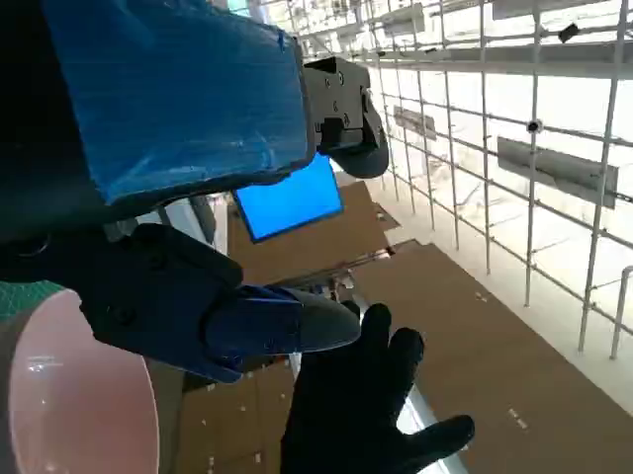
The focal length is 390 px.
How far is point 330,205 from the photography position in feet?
4.717

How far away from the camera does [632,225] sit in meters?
2.674
